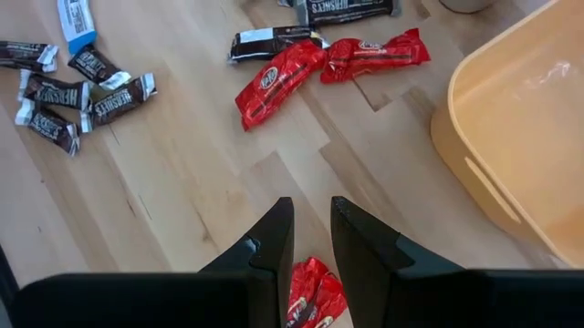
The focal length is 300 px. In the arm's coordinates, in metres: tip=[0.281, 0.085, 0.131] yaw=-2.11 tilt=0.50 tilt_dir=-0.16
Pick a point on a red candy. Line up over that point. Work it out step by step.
Red candy: at (310, 296)
Going straight down, the gripper lands at: (337, 201)
Gap right in the picture ≈ -0.020 m
Gap up in the picture ≈ -0.073 m
Picture right, in the arm's axes = (cos(yaw), sin(yaw)) = (cos(-2.11), sin(-2.11)) = (-0.513, -0.858)
Picture up, in the arm's axes = (-sin(yaw), cos(yaw)) = (0.858, -0.513)
Move = gap right · picture right + gap up · picture up = -0.020 · (-0.513, -0.858) + (-0.073) · (0.858, -0.513) = (-0.052, 0.055) m
Goal = tip + move = (0.281, 0.085) + (-0.052, 0.055) = (0.229, 0.140) m
Distance to move = √((-0.052)² + 0.055²) = 0.076 m
Lined up before the move (within 0.02 m)? 0.076 ≥ 0.02, so no
